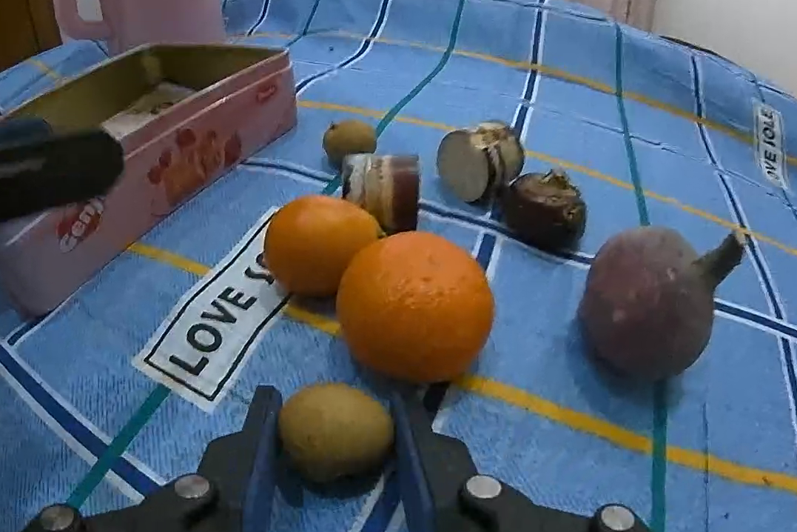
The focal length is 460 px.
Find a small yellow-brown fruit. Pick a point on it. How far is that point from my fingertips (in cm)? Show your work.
Where the fingertips would meet: pixel (335, 407), depth ≈ 12.9 cm
Small yellow-brown fruit: pixel (337, 441), depth ≈ 10.1 cm
Forward = object depth − fingertip depth = 10.1 − 12.9 = -2.8 cm
Right of the fingertips ≈ 0.0 cm
Down from the fingertips ≈ 0.1 cm
Distance = √(forward² + right² + down²) = √((-2.8)² + 0.0² + 0.1²) = 2.8 cm
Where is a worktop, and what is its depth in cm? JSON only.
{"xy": [550, 84], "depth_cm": 31.7}
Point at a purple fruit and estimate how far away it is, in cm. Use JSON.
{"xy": [650, 306], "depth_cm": 10.7}
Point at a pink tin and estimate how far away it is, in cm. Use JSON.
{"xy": [150, 158], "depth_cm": 18.8}
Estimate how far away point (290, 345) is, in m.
0.15
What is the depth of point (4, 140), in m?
0.08
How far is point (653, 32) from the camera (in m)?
1.67
